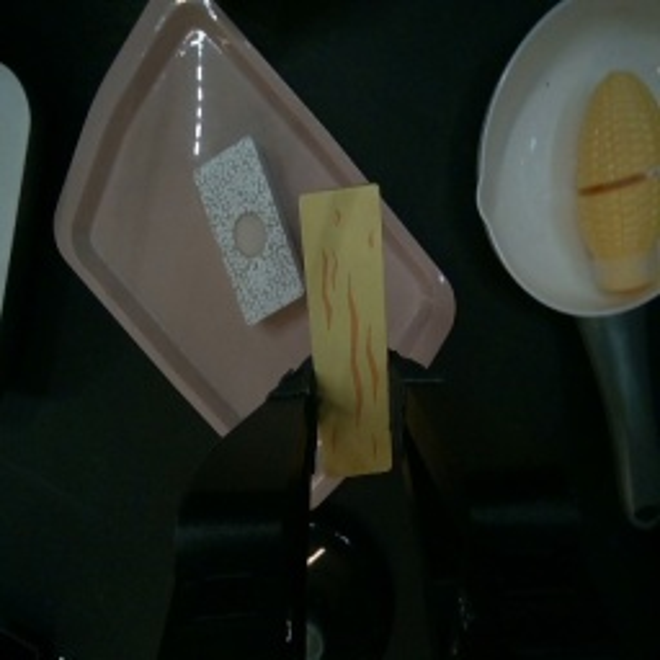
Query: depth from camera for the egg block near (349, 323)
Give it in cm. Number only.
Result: 12.4
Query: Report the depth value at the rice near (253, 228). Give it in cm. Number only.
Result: 21.6
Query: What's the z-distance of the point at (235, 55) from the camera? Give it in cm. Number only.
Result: 22.1
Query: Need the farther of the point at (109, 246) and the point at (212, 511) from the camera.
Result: point at (109, 246)
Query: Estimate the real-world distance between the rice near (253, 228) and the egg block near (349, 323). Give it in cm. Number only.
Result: 11.1
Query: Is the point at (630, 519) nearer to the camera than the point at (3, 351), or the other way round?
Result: point at (630, 519)
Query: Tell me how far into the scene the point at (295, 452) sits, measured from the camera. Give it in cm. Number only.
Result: 8.8
